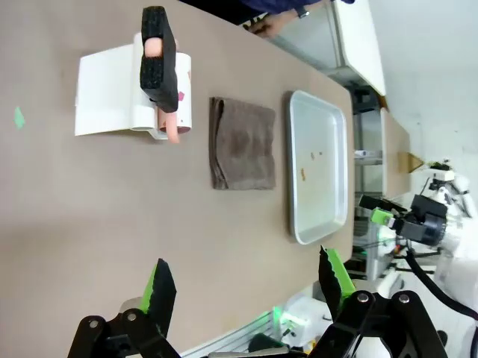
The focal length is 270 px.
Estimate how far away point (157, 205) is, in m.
0.370
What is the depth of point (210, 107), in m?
0.435
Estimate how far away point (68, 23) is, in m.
0.246
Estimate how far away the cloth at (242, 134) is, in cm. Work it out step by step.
Physical size ≈ 16.0 cm
Endpoints: (242, 102), (242, 189)
Size in pixels = 189 − 102 = 87 px
Depth = focal length × physical size ÷ size in pixels = 270 × 16.0 ÷ 87 = 49.7 cm
